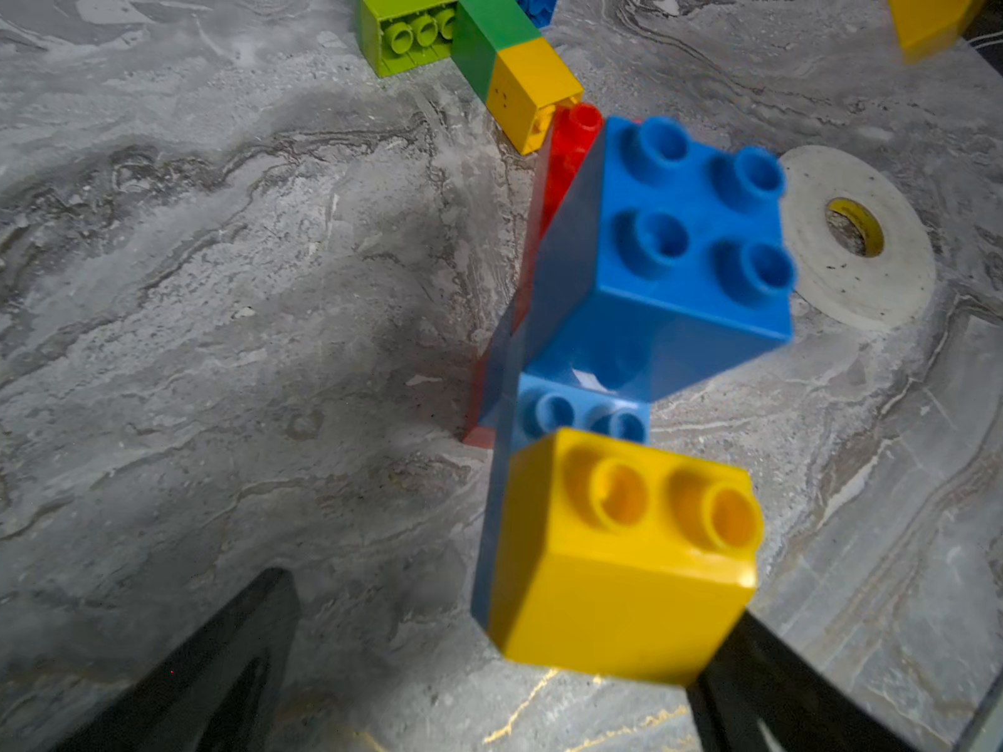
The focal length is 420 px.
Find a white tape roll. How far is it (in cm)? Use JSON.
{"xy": [872, 291], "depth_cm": 24.7}
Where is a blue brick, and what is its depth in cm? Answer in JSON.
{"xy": [664, 286], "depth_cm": 6.1}
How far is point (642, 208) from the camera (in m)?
0.060
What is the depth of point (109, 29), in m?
0.215
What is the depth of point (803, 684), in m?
0.061
